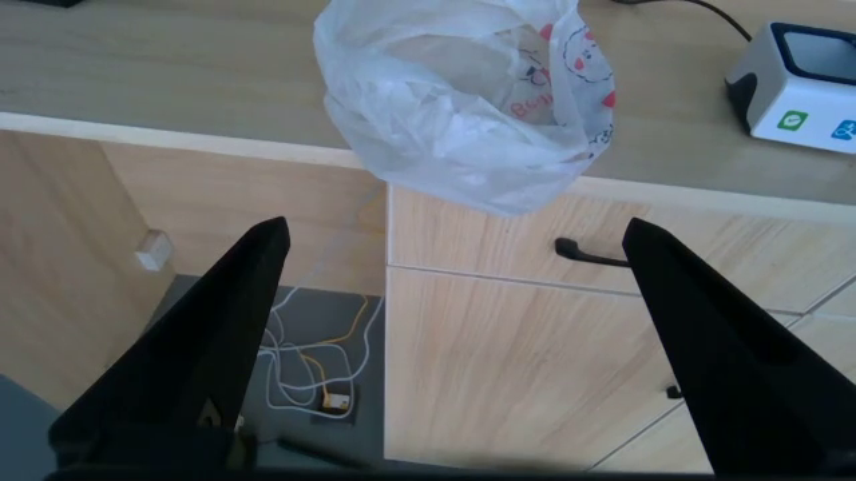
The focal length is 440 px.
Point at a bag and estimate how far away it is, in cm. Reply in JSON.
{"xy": [471, 98], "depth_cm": 28.0}
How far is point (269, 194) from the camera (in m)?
1.065
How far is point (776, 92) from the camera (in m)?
0.386
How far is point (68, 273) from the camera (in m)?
0.967
